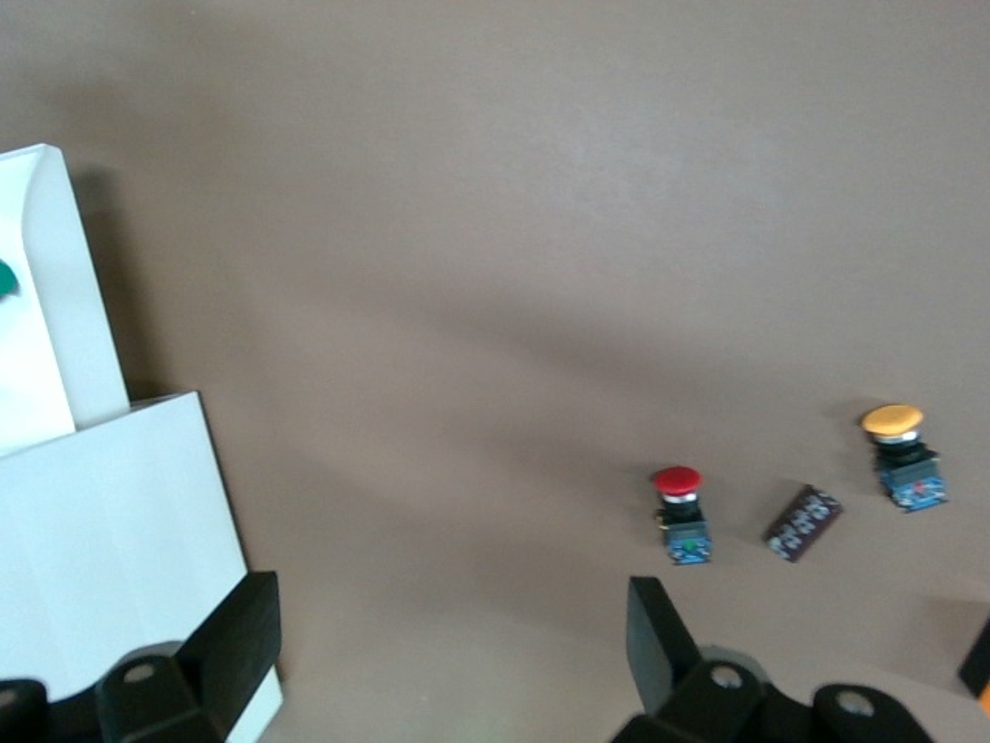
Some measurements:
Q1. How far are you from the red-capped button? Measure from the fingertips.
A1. The separation between the fingertips and the red-capped button measures 14.8 inches.

